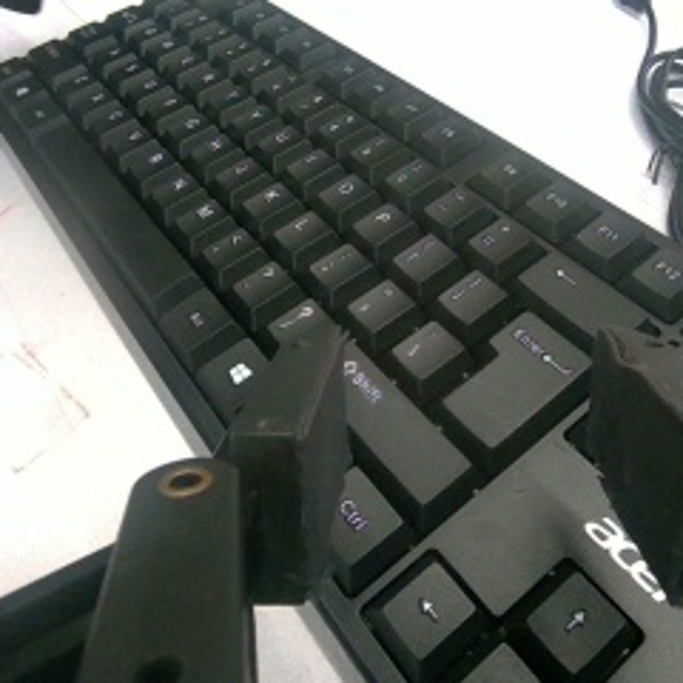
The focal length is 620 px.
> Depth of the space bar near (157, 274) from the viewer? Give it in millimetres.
It's 177 millimetres away.
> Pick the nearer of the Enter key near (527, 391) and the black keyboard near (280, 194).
The closer one is the Enter key.
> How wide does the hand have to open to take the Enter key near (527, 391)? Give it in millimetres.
The Enter key near (527, 391): about 20 millimetres.
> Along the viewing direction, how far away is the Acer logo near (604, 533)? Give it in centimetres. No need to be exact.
About 12 centimetres.
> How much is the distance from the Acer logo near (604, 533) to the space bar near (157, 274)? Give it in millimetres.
The distance is about 137 millimetres.
